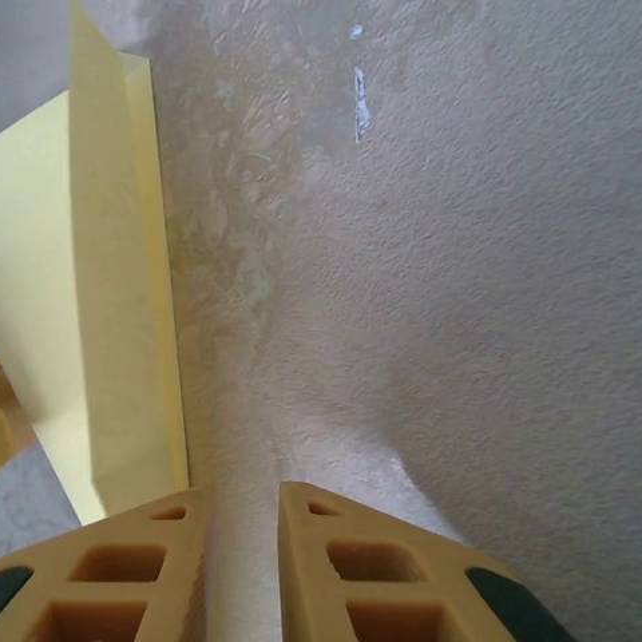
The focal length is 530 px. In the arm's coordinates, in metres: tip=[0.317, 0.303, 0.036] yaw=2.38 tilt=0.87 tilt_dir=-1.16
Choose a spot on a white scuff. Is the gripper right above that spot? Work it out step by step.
White scuff: pixel (363, 114)
Where the gripper would land: (335, 467)
Error right in the picture: about 0.007 m
Error up in the picture: about 0.068 m
Picture right, in the arm's axes = (cos(yaw), sin(yaw)) = (cos(2.38), sin(2.38)) = (-0.724, 0.690)
Picture up, in the arm's axes = (-sin(yaw), cos(yaw)) = (-0.690, -0.724)
Move = error right * picture right + error up * picture up = 0.007 * (-0.724, 0.690) + 0.068 * (-0.690, -0.724) = (-0.052, -0.044) m
Goal = tip + move = (0.317, 0.303) + (-0.052, -0.044) = (0.265, 0.259) m
Distance to move = sqrt((-0.052)^2 + (-0.044)^2) = 0.068 m
Lined up (within 0.02 m)? 0.068 >= 0.02, so no
